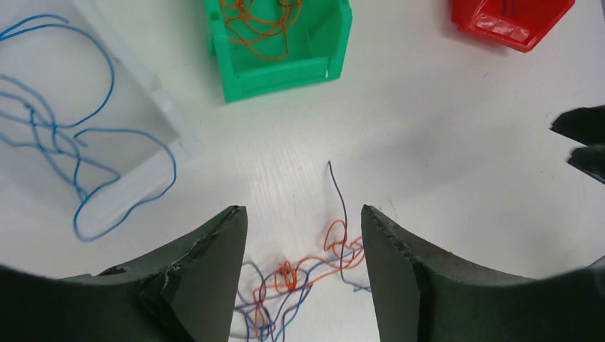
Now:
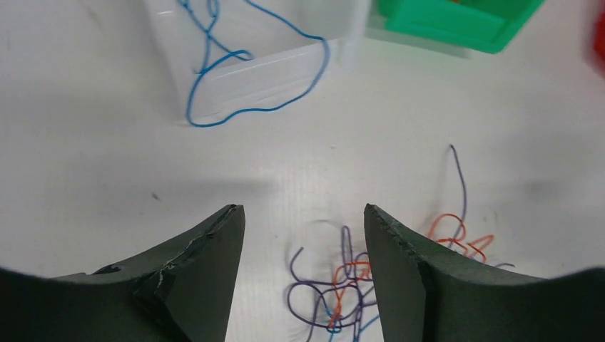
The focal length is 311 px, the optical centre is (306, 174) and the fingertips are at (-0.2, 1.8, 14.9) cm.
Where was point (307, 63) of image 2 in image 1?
[161, 166]
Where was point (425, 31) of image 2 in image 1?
[261, 92]
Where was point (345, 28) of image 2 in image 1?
[176, 134]
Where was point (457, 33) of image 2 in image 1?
[291, 82]
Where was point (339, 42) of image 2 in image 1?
[178, 143]
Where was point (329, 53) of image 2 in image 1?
[172, 155]
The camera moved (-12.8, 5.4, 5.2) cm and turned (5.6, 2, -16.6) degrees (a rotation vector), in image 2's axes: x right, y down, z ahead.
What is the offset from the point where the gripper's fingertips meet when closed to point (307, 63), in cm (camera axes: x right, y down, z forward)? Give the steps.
Same point in image 1: (161, 166)
Lens distortion: small
Corrected for the turn = (161, 166) rotated by (-5.6, -2, 16.6) degrees = (152, 153)
Disparity in x = 152 − 307 = -155 px
Pixels from centre = 152 − 306 = -154 px
Depth = (focal length × move right − pixels from centre × move ahead) / disparity = (311 × (-12.8) − (-154) × 5.2) / (-155) = (-3980.8 − (-800.8)) / (-155) = -3180 / (-155) = 20.5 cm
Right of the camera = (x − centre x) × depth / focal length = (307 − 306) × 20.5 / 311 = 0.1 cm
Down from the camera = (y − centre y) × depth / focal length = (63 − 174) × 20.5 / 311 = -7.3 cm
From the fingertips = (right, down, depth) − fingertips = (0.1, -7.3, 20.5) − (-0.2, 1.8, 14.9) = (0.3, -9.1, 5.6) cm
Would closing now pinch that exact spot? no
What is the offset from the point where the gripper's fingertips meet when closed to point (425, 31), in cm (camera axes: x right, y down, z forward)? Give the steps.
Same point in image 1: (261, 92)
Lens distortion: small
Corrected for the turn = (261, 92) rotated by (-5.6, -2, 16.6) degrees = (272, 112)
Disparity in x = 272 − 425 = -153 px
Pixels from centre = 272 − 306 = -34 px
Depth = (focal length × move right − pixels from centre × move ahead) / disparity = (311 × (-12.8) − (-34) × 5.2) / (-153) = (-3980.8 − (-176.8)) / (-153) = -3804 / (-153) = 24.9 cm
Right of the camera = (x − centre x) × depth / focal length = (425 − 306) × 24.9 / 311 = 9.5 cm
Down from the camera = (y − centre y) × depth / focal length = (31 − 174) × 24.9 / 311 = -11.4 cm
From the fingertips = (right, down, depth) − fingertips = (9.5, -11.4, 24.9) − (-0.2, 1.8, 14.9) = (9.7, -13.2, 10.0) cm
Would closing now pinch that exact spot? no
